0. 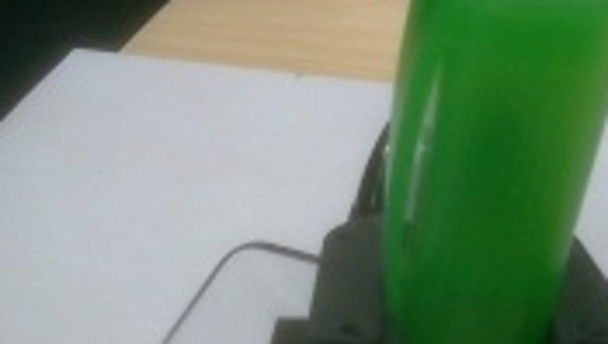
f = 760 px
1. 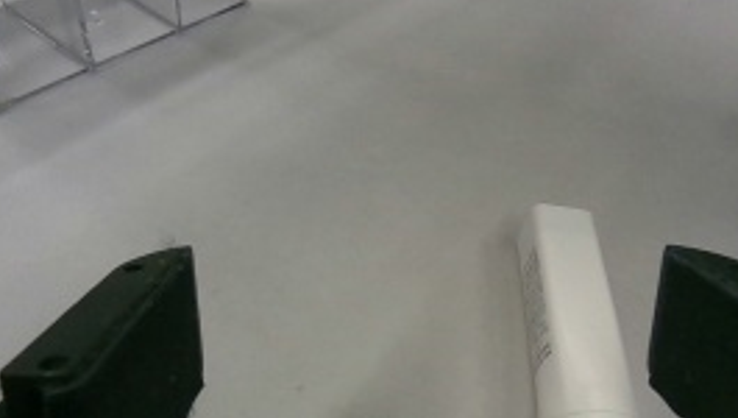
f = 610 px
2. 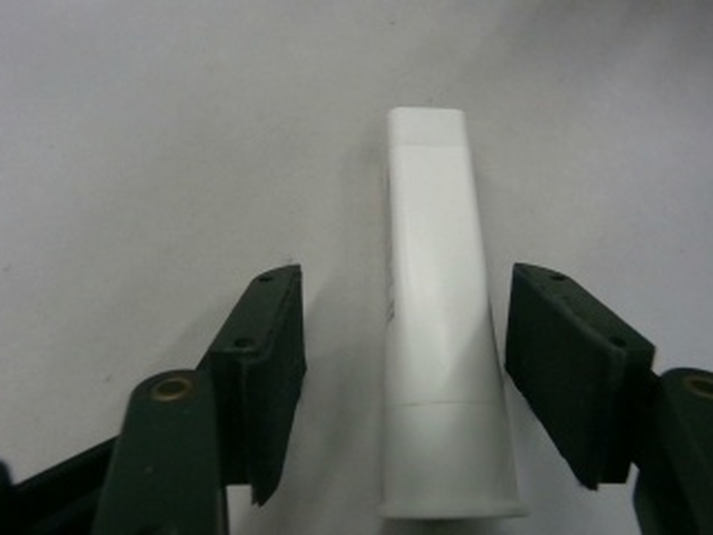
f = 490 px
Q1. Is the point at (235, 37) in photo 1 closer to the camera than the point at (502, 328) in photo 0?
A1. no

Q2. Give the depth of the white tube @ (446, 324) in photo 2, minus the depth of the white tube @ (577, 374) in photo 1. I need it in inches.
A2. -2.0

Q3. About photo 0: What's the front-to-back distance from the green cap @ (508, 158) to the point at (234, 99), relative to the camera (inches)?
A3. 13.0

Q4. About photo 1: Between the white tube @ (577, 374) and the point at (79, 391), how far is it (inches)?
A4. 4.5

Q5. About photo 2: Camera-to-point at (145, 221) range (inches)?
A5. 4.8

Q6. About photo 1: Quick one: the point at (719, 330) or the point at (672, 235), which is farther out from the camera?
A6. point at (672, 235)

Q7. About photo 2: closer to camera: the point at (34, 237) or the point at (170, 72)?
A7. point at (34, 237)

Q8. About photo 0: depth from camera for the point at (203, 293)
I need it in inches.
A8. 12.1

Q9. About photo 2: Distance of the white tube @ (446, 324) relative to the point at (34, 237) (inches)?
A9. 4.0

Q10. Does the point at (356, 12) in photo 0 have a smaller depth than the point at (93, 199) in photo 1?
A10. no

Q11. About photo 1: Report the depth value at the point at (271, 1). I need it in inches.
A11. 11.2

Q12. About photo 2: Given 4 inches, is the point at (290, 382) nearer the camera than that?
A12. yes

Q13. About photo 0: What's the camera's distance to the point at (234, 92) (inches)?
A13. 15.9

